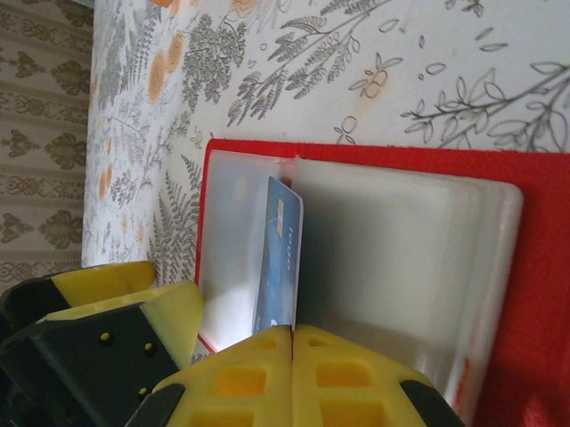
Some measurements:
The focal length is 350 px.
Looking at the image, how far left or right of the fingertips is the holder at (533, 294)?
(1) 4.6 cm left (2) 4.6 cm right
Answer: 2
